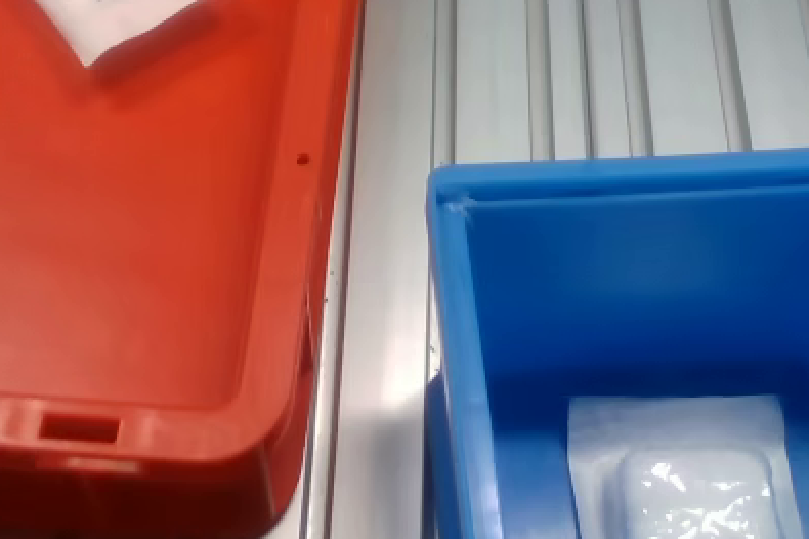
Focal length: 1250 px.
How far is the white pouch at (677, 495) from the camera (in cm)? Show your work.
Actual span ≈ 7.0 cm
Endpoints: (577, 497), (794, 494)
Apparent span = √((794 − 577)² + (497 − 494)²) = 217 px
Depth = focal length × actual span ÷ apparent span = 1250 × 7.0 ÷ 217 = 40.3 cm
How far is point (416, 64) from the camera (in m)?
0.523
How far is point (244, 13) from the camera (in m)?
0.531
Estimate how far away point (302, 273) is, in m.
0.376
